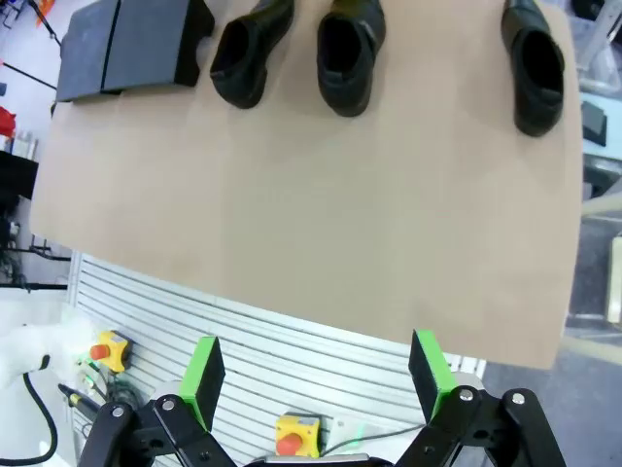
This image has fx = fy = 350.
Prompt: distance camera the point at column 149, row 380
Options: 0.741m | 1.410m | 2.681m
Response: 0.741m

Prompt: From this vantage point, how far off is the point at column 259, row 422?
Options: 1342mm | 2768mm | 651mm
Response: 651mm

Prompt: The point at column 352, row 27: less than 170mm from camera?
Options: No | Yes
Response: No

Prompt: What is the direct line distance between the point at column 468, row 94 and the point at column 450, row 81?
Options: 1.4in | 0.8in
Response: 1.4in

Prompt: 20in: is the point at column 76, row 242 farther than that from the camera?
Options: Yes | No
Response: Yes

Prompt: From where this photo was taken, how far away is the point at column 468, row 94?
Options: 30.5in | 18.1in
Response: 18.1in

